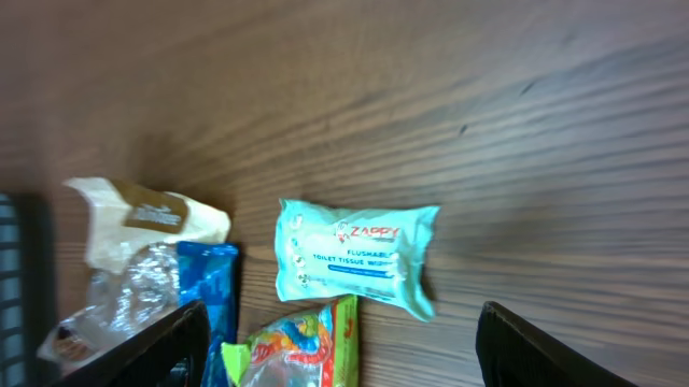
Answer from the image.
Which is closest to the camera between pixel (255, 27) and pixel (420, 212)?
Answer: Pixel (420, 212).
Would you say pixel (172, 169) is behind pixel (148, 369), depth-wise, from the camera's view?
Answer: Yes.
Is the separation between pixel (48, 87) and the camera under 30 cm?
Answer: No.
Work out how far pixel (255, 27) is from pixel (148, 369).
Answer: 31.2 cm.
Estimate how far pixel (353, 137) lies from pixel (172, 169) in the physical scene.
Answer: 21.4 cm.
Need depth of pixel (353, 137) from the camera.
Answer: 27.6 cm.
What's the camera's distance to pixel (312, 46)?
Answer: 28.9 cm.
